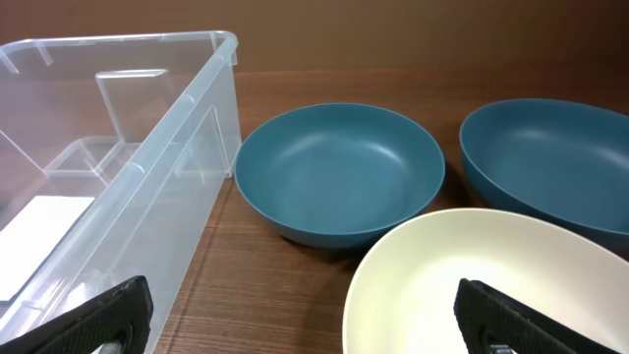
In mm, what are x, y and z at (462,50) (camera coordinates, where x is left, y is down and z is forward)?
(-269, -223, 565)

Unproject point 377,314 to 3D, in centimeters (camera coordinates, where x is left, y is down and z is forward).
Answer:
(-4.6, 9.6, 22.0)

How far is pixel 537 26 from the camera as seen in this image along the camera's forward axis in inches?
20.87

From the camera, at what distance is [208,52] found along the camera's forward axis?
0.36 meters

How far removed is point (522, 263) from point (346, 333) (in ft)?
0.51

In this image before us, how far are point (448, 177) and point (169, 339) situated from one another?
12.14 inches

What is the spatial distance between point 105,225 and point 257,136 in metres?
0.21

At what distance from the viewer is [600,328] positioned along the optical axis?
0.21 m

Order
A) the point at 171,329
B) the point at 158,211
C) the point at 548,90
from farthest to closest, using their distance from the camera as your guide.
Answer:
the point at 548,90, the point at 171,329, the point at 158,211

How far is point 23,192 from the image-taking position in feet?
1.20

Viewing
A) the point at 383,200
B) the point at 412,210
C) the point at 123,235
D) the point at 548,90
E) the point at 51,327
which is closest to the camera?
the point at 51,327

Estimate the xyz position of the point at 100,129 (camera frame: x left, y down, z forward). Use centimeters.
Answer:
(28.9, -6.4, 43.3)

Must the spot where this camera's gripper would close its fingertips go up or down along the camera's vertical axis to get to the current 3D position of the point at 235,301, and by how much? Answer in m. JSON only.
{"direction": "down", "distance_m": 0.067}

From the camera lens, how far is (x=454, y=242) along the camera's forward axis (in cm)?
25.2

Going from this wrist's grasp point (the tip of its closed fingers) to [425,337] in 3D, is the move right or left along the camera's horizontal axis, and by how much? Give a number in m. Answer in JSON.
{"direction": "right", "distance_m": 0.080}

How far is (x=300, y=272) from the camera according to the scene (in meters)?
0.27

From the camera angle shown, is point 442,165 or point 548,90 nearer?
point 442,165

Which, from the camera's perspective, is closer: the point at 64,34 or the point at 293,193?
the point at 293,193

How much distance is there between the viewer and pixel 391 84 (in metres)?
0.54

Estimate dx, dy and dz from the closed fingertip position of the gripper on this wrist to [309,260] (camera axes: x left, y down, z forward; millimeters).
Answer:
(2, 40, 188)

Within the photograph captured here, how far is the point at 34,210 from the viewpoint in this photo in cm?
34.6

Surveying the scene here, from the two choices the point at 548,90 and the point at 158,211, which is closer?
the point at 158,211

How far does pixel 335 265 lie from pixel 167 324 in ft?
0.46

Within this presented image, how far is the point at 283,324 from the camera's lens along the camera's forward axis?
0.24 meters

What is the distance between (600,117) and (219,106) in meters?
0.41

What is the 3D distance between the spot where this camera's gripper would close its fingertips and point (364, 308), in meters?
0.13

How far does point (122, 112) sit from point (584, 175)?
0.55 meters
